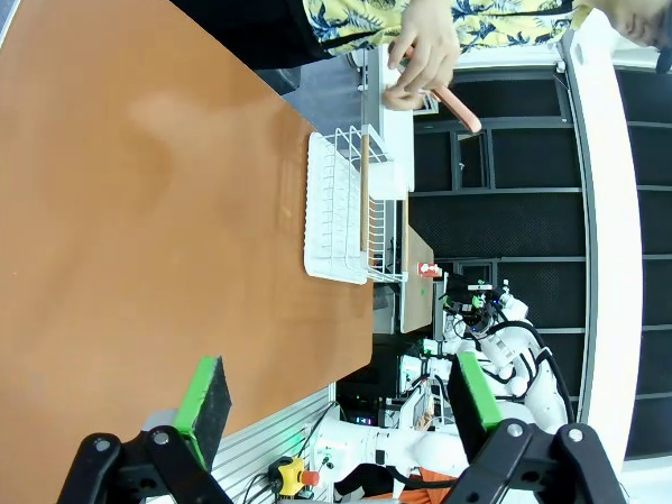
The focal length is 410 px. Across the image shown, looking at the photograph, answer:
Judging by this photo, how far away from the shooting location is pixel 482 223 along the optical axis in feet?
15.903

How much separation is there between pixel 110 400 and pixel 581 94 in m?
5.502

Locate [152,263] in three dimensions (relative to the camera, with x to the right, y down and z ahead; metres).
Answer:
(-0.213, 0.013, 0.439)

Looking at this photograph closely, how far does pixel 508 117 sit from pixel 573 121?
87.6 centimetres

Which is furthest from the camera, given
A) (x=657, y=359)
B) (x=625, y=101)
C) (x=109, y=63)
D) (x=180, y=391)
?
(x=625, y=101)

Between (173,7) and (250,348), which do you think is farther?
(250,348)

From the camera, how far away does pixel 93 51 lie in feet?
1.110

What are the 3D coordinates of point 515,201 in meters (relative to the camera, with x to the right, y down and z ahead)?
(2.215, -0.623, 4.680)

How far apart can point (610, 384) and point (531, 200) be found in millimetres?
2435

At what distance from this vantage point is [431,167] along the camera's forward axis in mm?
5214

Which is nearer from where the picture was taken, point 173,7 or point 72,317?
point 72,317

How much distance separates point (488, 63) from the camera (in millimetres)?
4838

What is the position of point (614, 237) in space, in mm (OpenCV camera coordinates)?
(3213, -168, 3946)

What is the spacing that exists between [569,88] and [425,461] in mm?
5212

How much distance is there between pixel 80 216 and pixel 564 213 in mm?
5059

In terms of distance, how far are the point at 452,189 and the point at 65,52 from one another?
5.109 meters

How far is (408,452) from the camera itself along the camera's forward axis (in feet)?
3.242

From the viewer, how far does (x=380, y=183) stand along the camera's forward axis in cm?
106.2

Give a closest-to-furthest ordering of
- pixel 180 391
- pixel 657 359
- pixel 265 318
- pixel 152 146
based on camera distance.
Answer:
pixel 152 146 < pixel 180 391 < pixel 265 318 < pixel 657 359

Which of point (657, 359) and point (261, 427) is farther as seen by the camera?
point (657, 359)

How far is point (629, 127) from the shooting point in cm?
400.6

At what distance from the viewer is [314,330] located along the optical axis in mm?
878

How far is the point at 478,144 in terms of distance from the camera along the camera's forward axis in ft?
16.272
